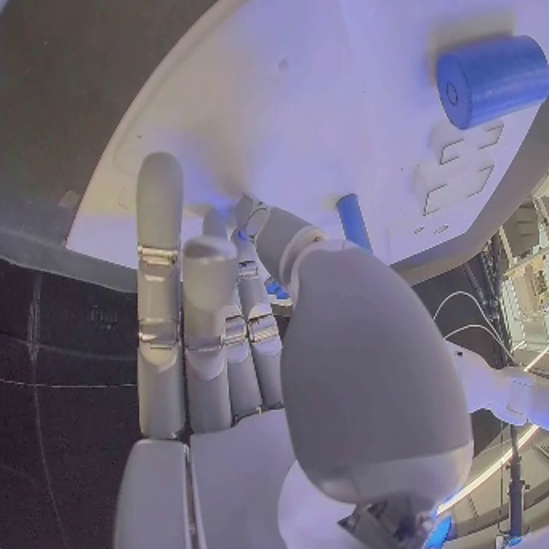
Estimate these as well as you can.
Taking depth into account, the spot at x=354, y=146 and the spot at x=194, y=148 are 9 centimetres apart.
The photo places the spot at x=335, y=224 at a depth of 19 centimetres.
Of the spot at x=466, y=322 and the spot at x=354, y=146, the camera is farther from the spot at x=466, y=322.
Measured from the camera, the spot at x=194, y=148 is 10 centimetres away.
When the spot at x=464, y=104 and the spot at x=287, y=128 are compared by camera distance, the farther is the spot at x=287, y=128.
As the crow flies, the spot at x=335, y=224 to the spot at x=466, y=322 is 74 centimetres.
